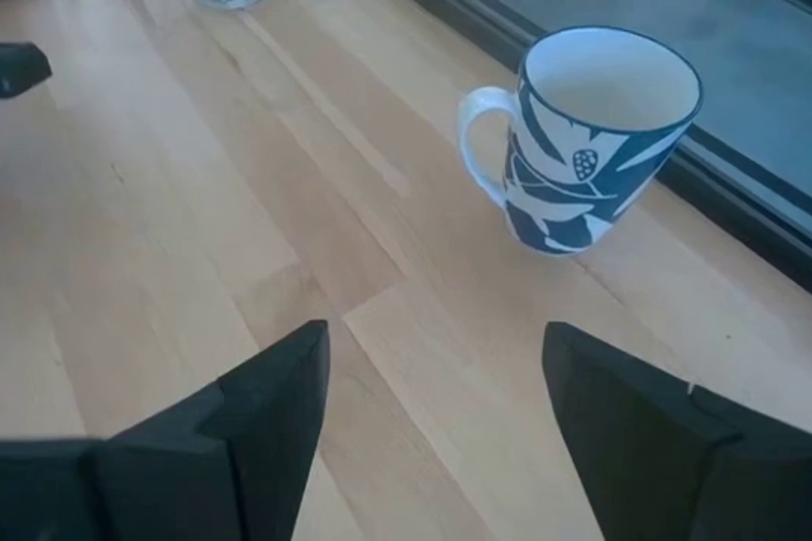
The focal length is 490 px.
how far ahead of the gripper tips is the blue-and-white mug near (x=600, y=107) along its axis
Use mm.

~200 mm.

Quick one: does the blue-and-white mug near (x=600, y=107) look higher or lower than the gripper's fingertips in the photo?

Higher.

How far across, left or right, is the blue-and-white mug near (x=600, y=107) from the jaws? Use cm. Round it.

11 cm to the right.

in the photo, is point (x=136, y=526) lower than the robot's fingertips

Yes.

